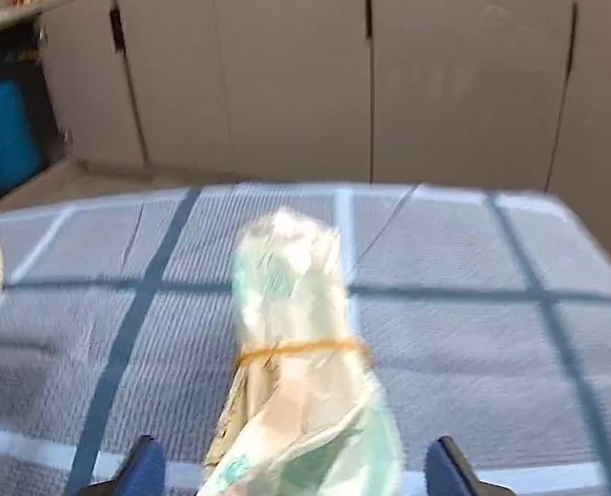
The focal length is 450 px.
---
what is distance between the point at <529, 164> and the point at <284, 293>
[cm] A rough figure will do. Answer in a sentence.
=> It comes to 94 centimetres.
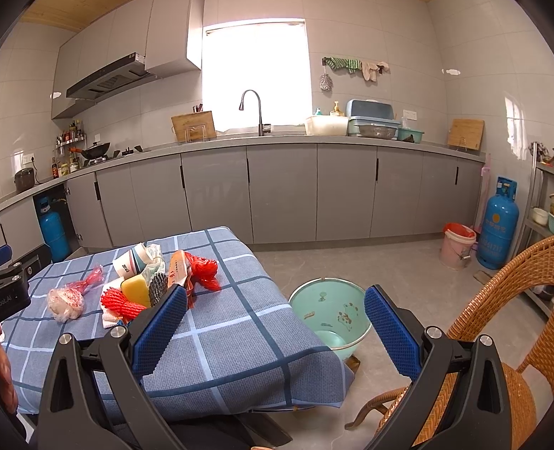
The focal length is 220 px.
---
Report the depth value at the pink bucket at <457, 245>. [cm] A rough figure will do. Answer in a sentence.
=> I'd say 109 centimetres.
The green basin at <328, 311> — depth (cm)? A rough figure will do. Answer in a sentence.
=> It's 63 centimetres away.
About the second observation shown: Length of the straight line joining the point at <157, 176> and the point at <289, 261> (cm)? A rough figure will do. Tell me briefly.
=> About 106 centimetres, straight-line.
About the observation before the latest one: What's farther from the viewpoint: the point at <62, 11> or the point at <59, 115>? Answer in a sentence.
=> The point at <59, 115> is the more distant one.
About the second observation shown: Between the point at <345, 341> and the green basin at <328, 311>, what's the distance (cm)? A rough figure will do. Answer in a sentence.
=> It's about 11 centimetres.
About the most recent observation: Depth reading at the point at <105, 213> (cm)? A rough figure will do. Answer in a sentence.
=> The depth is 138 centimetres.
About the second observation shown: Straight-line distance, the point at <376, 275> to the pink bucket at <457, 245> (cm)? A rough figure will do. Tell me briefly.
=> Somewhere around 63 centimetres.
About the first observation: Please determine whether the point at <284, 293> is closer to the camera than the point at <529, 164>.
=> yep
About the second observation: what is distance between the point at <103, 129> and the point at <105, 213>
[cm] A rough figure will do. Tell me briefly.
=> About 105 centimetres apart.
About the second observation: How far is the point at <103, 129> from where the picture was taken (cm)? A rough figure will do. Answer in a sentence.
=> I'd say 161 centimetres.
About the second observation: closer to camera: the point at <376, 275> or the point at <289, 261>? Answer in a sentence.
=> The point at <376, 275> is the nearer one.
